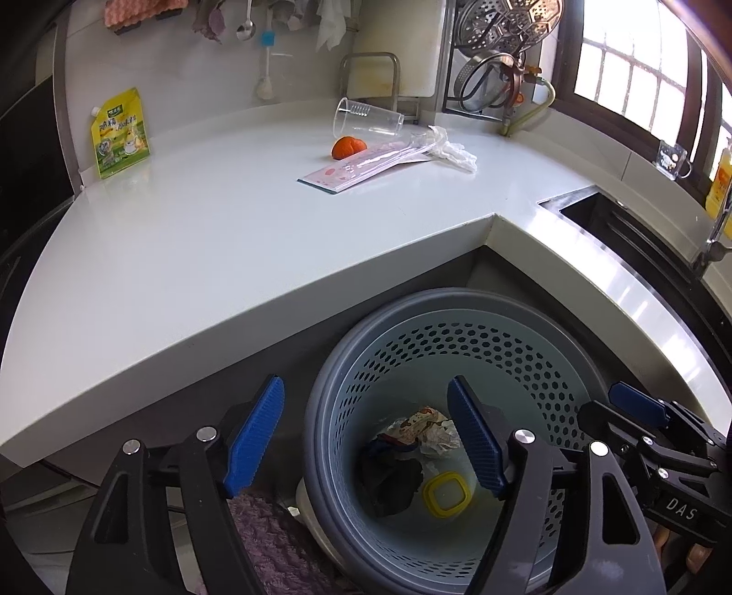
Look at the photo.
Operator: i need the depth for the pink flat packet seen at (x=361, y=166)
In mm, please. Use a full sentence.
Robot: The depth of the pink flat packet seen at (x=361, y=166) is 266 mm.
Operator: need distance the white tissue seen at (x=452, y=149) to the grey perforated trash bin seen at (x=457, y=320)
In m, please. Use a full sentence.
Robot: The distance of the white tissue seen at (x=452, y=149) from the grey perforated trash bin seen at (x=457, y=320) is about 0.241 m.
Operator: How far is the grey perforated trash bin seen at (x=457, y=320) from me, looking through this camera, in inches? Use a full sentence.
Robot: The grey perforated trash bin seen at (x=457, y=320) has a depth from the camera of 10.6 in.
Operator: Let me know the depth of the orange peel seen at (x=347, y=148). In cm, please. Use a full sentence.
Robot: Measured from the camera, the orange peel seen at (x=347, y=148) is 28.7 cm away.
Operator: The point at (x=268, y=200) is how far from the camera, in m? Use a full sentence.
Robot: Measured from the camera, the point at (x=268, y=200) is 0.220 m away.
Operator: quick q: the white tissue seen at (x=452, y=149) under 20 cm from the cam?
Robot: no
